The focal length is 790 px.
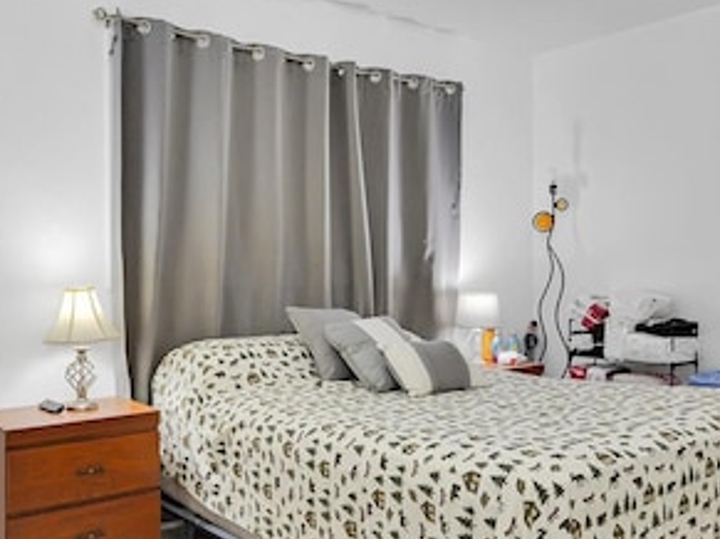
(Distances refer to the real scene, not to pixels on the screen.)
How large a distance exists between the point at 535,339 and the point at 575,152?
121cm

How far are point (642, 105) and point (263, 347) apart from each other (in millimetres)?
2760

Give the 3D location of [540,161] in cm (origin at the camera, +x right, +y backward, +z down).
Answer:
(117, -523, -69)

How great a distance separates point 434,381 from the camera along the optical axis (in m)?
3.14

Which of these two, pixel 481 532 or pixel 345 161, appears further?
pixel 345 161

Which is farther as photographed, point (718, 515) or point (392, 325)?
point (392, 325)

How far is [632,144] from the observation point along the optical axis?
4.76m

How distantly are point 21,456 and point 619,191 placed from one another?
363cm

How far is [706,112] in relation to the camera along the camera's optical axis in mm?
4425

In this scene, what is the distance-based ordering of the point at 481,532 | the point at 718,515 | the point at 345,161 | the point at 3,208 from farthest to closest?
the point at 345,161 > the point at 3,208 > the point at 718,515 > the point at 481,532

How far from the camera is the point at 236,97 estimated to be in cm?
381

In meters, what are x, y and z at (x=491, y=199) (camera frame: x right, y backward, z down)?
(0.81, -5.02, -0.44)

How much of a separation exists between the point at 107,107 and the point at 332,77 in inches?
50.9

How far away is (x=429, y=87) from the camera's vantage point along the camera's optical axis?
4634 mm

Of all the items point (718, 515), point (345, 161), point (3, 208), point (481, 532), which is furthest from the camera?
point (345, 161)

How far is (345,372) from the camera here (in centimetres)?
342

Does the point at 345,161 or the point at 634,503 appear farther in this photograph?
the point at 345,161

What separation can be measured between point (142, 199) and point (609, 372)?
9.07ft

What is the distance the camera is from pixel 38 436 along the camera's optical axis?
2.76 m

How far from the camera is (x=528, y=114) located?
17.2 ft

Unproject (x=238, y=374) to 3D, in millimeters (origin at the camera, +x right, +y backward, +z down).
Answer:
(-500, -3199, 433)

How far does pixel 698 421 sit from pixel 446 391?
99 centimetres

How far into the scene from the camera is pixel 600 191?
4.91 meters
